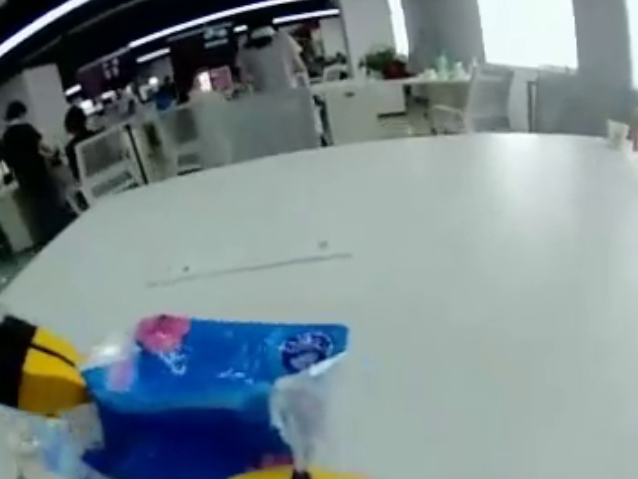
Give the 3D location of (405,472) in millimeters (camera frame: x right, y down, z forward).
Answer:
(61, 153, 214)

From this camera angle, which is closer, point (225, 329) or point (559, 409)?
point (225, 329)

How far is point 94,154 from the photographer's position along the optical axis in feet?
8.155

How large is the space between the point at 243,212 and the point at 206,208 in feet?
0.349

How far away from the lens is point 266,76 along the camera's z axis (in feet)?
8.131

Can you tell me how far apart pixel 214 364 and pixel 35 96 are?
6449mm

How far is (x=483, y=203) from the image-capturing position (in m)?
0.571

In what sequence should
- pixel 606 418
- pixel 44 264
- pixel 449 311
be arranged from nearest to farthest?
pixel 606 418
pixel 449 311
pixel 44 264

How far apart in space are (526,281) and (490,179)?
33.8 centimetres

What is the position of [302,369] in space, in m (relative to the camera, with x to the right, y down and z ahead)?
(-0.006, 0.053, 0.147)

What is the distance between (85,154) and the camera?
96.44 inches

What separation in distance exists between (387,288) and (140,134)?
3925mm

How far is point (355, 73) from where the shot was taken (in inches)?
201.95

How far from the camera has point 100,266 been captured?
0.601 metres

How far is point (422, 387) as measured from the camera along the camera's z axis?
27.9 centimetres

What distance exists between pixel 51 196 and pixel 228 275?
11.191ft

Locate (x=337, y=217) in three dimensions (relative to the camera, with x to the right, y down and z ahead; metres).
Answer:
(0.028, -0.034, 0.594)

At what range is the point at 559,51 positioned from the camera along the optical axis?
94.20 inches

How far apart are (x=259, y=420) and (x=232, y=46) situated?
343.0 centimetres

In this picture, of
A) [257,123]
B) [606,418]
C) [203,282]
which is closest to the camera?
[606,418]

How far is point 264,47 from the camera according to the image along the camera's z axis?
2.383m

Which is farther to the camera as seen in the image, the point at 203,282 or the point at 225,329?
the point at 203,282

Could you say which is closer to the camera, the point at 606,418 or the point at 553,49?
the point at 606,418
